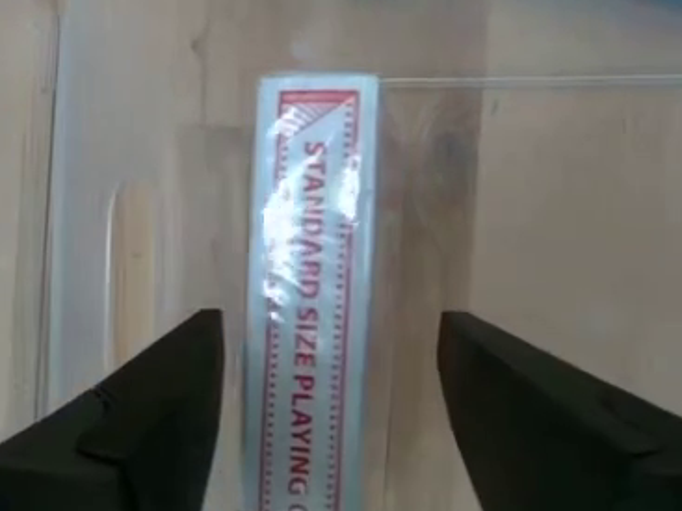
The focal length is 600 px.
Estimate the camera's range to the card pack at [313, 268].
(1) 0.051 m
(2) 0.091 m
2
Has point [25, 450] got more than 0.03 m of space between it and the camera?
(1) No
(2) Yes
2
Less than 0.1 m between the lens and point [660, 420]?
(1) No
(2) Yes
2
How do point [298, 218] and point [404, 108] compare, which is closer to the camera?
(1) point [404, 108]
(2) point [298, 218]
2
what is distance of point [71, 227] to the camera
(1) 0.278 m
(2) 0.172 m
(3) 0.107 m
2
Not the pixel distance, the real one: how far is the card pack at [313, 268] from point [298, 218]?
0.008 m
